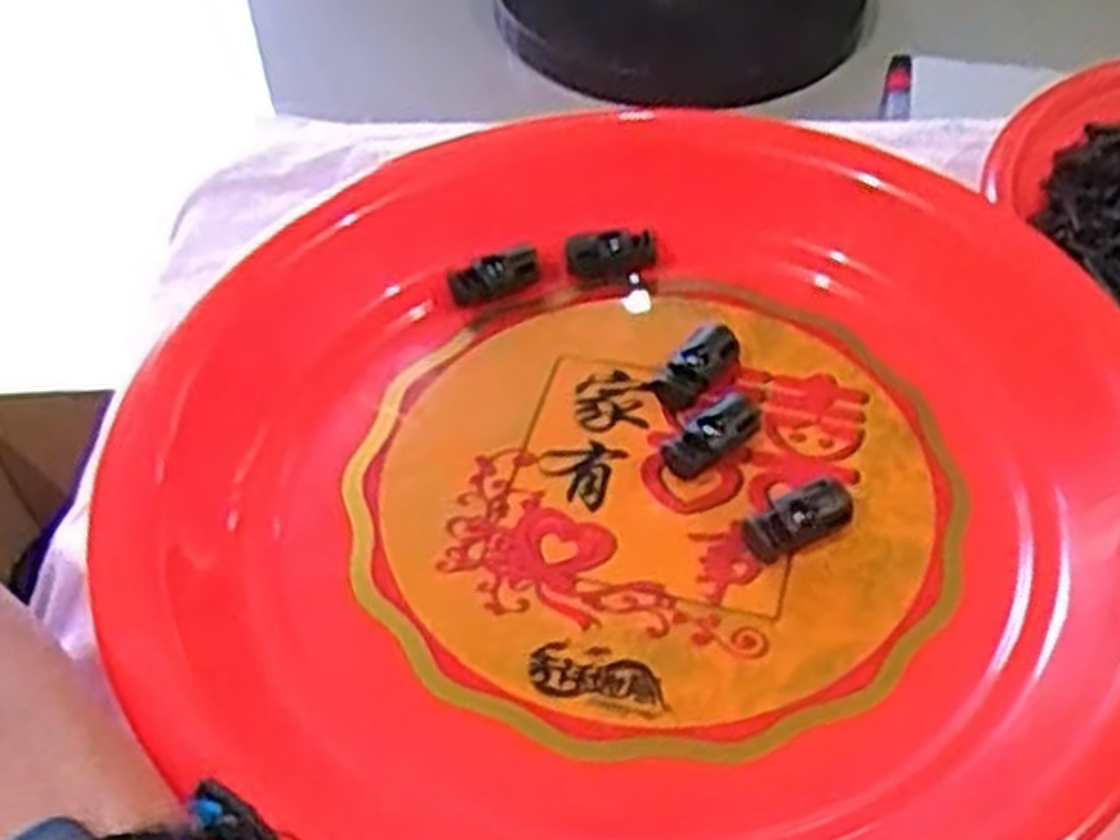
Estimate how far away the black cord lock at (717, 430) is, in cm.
32.8
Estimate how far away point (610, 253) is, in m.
0.37
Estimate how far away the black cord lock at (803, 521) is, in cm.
31.2
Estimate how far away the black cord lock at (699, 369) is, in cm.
34.1
